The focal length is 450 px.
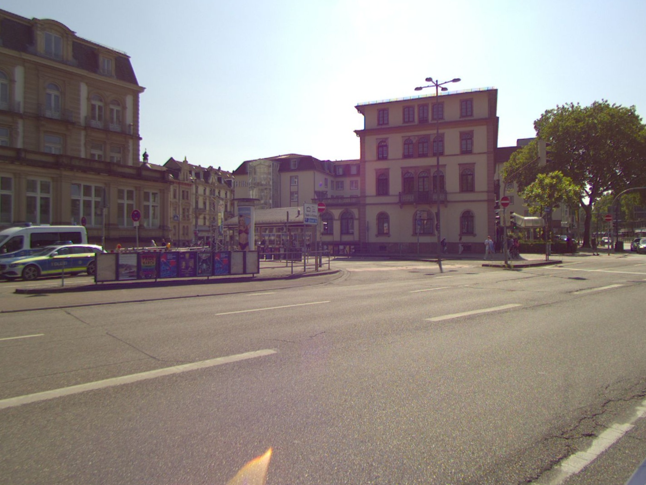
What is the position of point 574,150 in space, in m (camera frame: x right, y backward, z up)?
(32.00, -58.36, 11.35)

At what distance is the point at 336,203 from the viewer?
51329mm

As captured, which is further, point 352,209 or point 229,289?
point 352,209

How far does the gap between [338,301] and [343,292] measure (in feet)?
6.82

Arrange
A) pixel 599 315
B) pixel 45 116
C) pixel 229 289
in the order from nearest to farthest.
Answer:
pixel 599 315
pixel 229 289
pixel 45 116

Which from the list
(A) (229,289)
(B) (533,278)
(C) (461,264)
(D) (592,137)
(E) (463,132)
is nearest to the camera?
(A) (229,289)

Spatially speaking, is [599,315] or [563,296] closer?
[599,315]

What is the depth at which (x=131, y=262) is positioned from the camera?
1505cm

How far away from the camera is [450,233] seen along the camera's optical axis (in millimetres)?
46523

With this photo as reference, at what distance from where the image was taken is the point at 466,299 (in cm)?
1054

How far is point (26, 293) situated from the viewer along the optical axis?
12.8 metres

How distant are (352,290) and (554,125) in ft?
202

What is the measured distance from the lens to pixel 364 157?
4946 cm

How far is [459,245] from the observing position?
1817 inches

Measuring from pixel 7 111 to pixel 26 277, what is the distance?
21176 millimetres

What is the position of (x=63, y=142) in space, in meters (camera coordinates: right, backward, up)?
(-21.23, -35.86, 7.85)

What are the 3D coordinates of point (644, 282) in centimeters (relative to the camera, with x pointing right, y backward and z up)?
(973, -1406, -115)

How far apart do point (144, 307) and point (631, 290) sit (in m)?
12.0

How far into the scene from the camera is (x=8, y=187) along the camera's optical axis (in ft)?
94.8

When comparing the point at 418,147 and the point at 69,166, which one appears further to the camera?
the point at 418,147

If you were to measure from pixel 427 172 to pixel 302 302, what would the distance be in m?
40.0

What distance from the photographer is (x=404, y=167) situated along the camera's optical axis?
48.0 m

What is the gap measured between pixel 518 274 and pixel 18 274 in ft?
67.7
